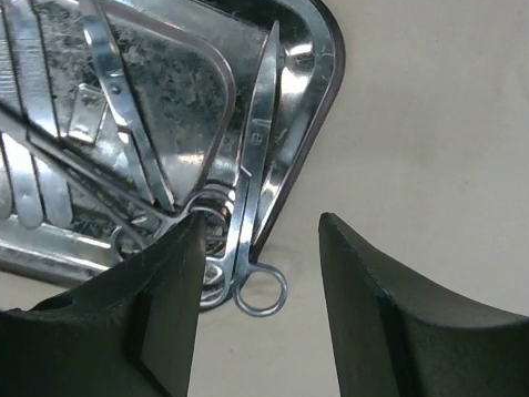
<question>sideways offset the scissors @ 236,266 vs gripper</question>
<answer>0.5 inches to the left</answer>
<question>Give me the fingertip distance to the tray @ 192,8.</question>
<answer>3.5 inches</answer>
<question>depth of the scissors @ 236,266</question>
<answer>8.5 inches</answer>
